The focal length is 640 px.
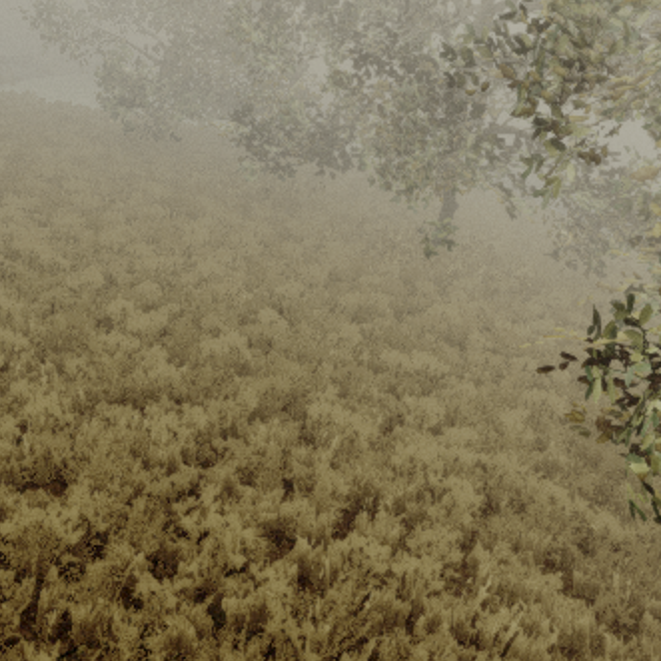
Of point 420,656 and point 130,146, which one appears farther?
point 130,146

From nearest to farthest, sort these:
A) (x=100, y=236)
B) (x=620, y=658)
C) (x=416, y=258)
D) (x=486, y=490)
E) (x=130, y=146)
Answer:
1. (x=620, y=658)
2. (x=486, y=490)
3. (x=100, y=236)
4. (x=416, y=258)
5. (x=130, y=146)

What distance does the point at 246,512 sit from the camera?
6.14 metres

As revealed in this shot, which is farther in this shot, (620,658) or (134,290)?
(134,290)

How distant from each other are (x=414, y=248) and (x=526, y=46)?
37.1 feet

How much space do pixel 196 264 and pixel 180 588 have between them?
851 cm

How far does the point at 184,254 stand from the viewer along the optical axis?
1393 centimetres

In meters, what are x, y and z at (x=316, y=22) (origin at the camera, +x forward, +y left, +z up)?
(16.63, 0.38, 8.54)

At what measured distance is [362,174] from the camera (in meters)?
29.8

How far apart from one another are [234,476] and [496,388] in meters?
4.63

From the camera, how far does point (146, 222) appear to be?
14.7 metres

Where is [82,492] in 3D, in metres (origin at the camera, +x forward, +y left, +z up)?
(6.10, 2.21, -1.39)

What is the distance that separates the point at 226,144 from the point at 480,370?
21.8m

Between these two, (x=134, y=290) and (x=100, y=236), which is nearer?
(x=134, y=290)

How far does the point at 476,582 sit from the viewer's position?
6438 mm

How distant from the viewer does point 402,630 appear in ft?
19.8

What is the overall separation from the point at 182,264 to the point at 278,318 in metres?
3.22

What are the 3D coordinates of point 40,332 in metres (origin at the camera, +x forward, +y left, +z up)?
(8.93, 3.93, 0.04)

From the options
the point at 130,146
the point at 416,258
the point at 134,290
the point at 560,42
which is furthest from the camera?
the point at 130,146

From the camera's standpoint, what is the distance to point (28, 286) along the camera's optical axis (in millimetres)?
10339

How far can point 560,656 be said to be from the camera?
604 centimetres

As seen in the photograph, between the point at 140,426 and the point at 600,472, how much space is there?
571 cm

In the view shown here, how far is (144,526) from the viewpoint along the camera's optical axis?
5.90 m
